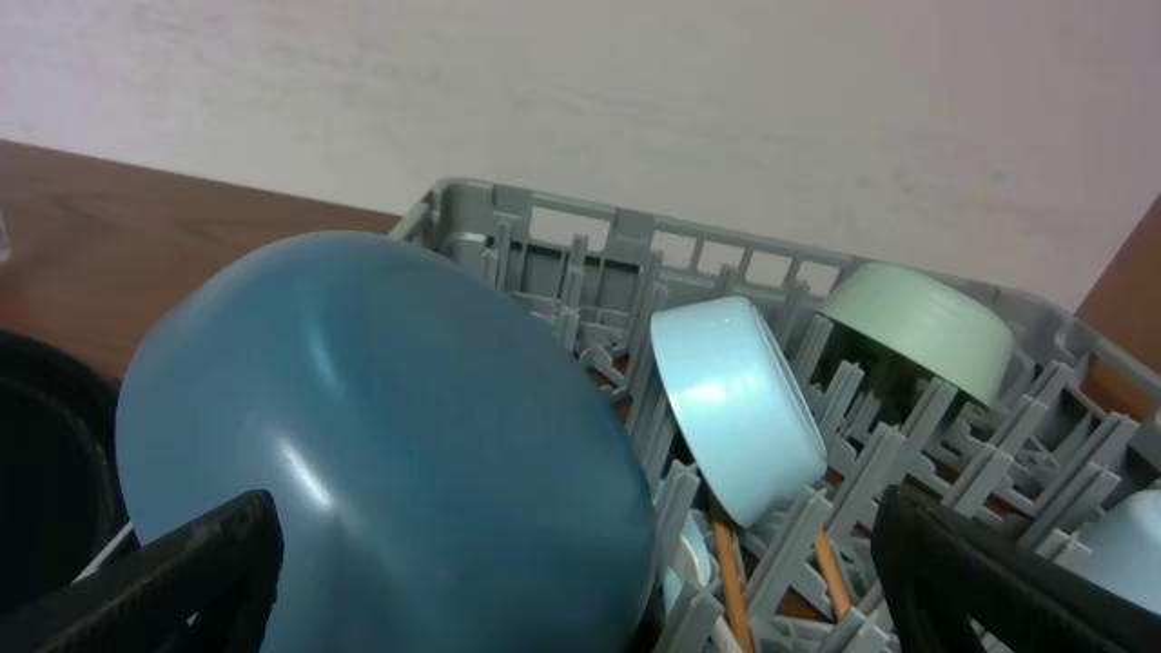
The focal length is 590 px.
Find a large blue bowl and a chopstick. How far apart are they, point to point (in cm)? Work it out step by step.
Large blue bowl: pixel (352, 383), depth ≈ 15.7 cm
Chopstick: pixel (722, 534), depth ≈ 29.1 cm
Offset across the image ≈ 15.9 cm
Depth offset = 29.1 - 15.7 = 13.4 cm
Straight-line distance = √(offset across the image² + depth offset²) = √(15.9² + 13.4²) = 20.8 cm
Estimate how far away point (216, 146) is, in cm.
58.4
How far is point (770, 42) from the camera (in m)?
0.516
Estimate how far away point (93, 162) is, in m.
0.582
